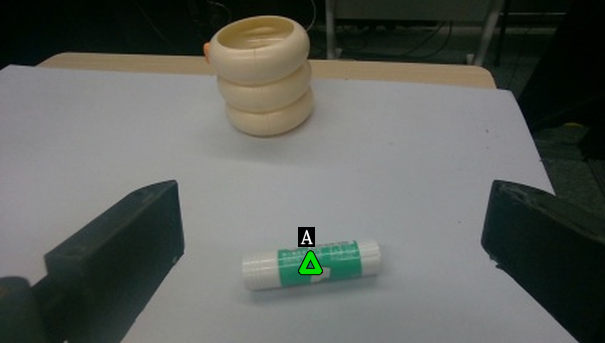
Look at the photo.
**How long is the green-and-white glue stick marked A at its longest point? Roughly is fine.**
0.10 m

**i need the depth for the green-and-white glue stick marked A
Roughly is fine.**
0.21 m

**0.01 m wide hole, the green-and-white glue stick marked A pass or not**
Nope

